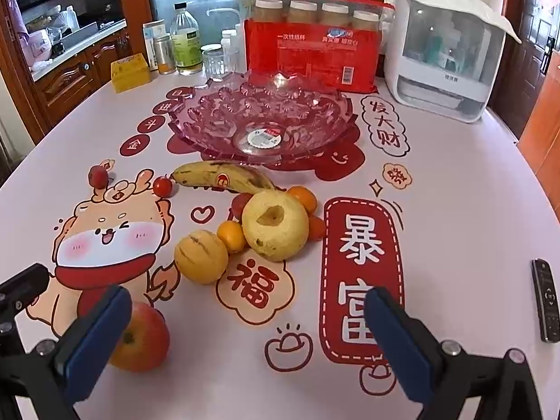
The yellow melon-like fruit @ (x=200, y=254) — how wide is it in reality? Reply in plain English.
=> I'd estimate 0.052 m.
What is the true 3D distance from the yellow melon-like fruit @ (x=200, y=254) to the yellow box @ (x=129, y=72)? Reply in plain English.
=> My estimate is 0.595 m.
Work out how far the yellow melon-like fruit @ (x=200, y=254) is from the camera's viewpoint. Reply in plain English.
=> Roughly 0.247 m.
